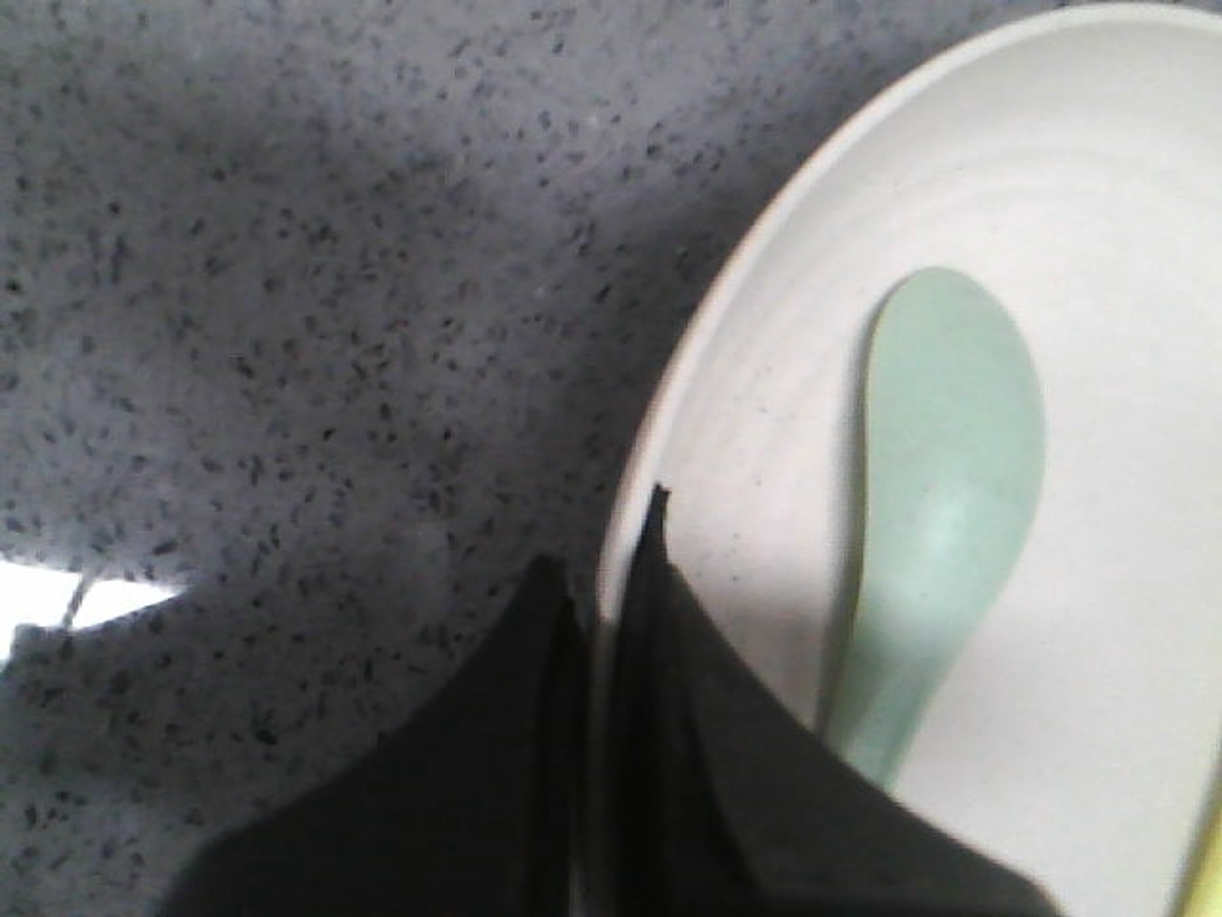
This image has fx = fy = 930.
est. length of the grey-green spoon: 8 cm
